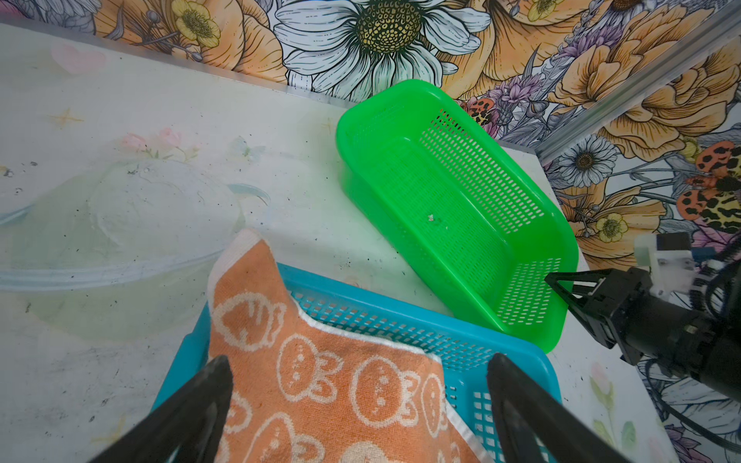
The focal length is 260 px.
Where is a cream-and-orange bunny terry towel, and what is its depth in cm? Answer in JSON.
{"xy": [338, 396], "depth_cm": 22.0}
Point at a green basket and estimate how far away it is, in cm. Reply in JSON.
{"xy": [479, 232], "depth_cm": 48.2}
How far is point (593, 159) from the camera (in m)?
0.64
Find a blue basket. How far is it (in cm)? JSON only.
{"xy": [343, 306], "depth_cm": 23.7}
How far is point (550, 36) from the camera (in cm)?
46.3
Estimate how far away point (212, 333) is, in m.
0.16
